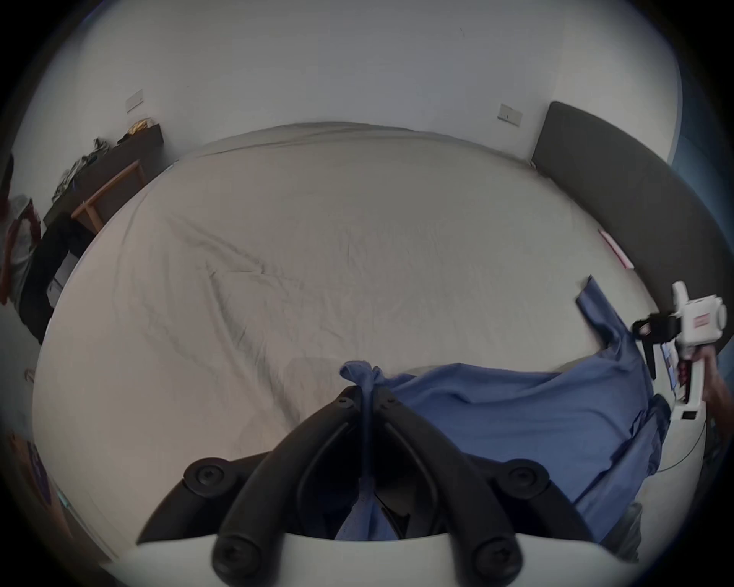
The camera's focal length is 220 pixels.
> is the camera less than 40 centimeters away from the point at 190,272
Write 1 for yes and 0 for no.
1
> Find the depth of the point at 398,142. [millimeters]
About 675 millimeters.
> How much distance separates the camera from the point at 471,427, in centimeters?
About 15.5 centimeters.
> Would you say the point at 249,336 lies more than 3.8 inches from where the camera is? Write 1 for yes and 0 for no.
1
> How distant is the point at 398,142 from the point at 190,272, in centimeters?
About 77.9 centimeters.
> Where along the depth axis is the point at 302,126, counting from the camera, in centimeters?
About 77.5 centimeters.
